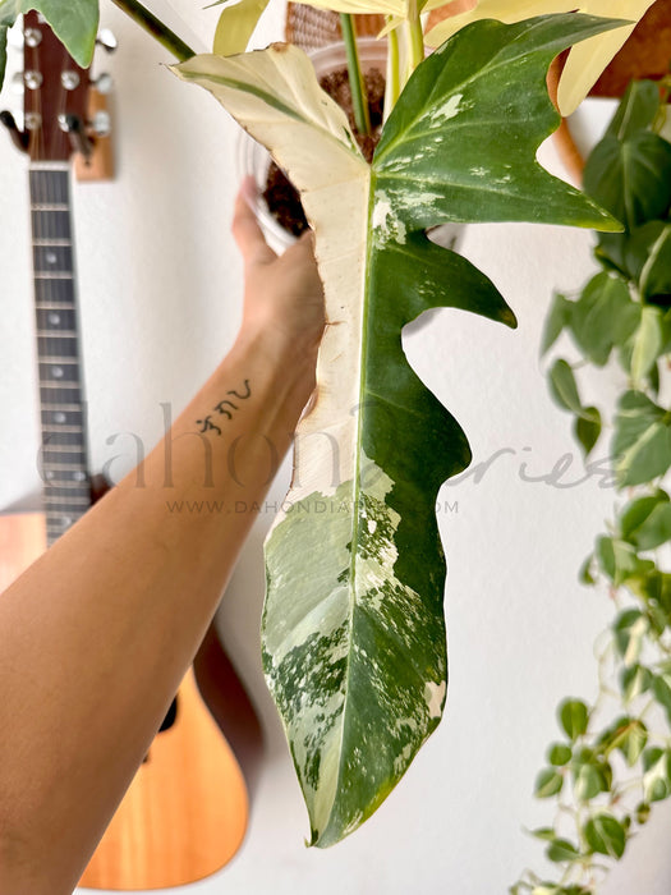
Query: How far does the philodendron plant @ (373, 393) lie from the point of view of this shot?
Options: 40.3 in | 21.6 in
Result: 21.6 in
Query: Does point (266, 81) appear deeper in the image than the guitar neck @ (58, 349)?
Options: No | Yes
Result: No
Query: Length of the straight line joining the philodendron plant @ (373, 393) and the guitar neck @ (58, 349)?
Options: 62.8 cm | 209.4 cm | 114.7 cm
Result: 62.8 cm
